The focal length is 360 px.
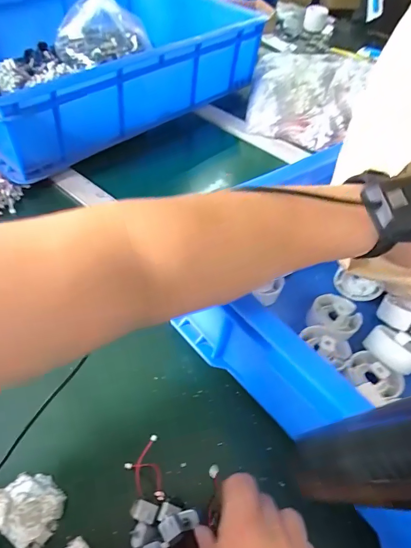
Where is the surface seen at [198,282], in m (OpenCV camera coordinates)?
(-0.005, 0.008, 0.225)

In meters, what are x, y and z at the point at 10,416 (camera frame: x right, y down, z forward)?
(-0.184, 0.137, 0.310)

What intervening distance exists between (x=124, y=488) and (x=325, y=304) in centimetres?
29.6

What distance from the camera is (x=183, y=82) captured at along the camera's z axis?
2.290 ft

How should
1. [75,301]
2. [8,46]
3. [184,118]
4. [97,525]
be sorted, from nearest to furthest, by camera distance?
[75,301]
[97,525]
[184,118]
[8,46]

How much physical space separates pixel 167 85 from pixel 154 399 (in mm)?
545

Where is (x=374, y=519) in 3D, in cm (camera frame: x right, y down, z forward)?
(13.2, 19.3, 26.1)

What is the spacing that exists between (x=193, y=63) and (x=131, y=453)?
2.117 ft

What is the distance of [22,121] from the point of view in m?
0.495

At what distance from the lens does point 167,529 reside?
0.259 meters

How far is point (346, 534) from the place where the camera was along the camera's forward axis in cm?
29.5

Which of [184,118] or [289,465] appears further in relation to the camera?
[184,118]

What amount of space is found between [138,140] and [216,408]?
502mm

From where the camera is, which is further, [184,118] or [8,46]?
[8,46]

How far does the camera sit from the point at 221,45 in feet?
2.357

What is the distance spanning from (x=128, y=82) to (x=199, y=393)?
488mm

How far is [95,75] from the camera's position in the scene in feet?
1.774

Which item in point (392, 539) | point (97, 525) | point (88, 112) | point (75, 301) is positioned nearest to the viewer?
point (75, 301)

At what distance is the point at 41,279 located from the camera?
0.596 ft

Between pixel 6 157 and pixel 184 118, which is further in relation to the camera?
pixel 184 118

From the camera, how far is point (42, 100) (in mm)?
500

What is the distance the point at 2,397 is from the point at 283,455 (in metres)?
0.273

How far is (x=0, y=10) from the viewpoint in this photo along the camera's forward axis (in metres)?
0.766
